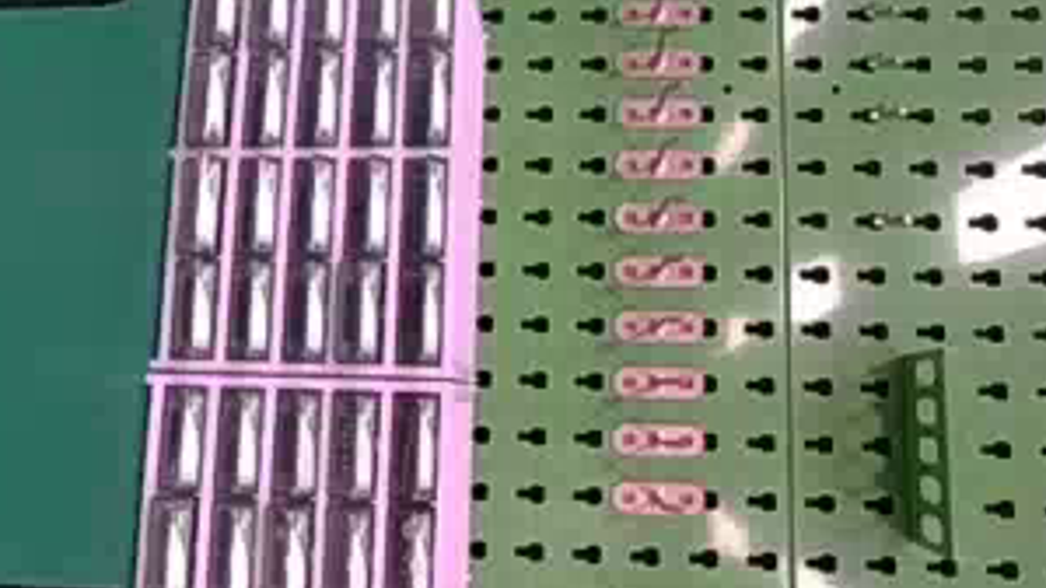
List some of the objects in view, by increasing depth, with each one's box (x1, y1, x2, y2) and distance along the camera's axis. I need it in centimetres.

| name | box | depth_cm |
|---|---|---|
| pink pegboard hook | [612, 483, 707, 518] | 65.1 |
| pink pegboard hook | [616, 424, 707, 458] | 65.9 |
| pink pegboard hook | [616, 368, 710, 402] | 66.7 |
| pink pegboard hook | [616, 312, 707, 343] | 67.4 |
| pink pegboard hook | [616, 256, 707, 290] | 68.0 |
| pink pegboard hook | [616, 196, 707, 234] | 68.4 |
| pink pegboard hook | [616, 136, 703, 178] | 69.2 |

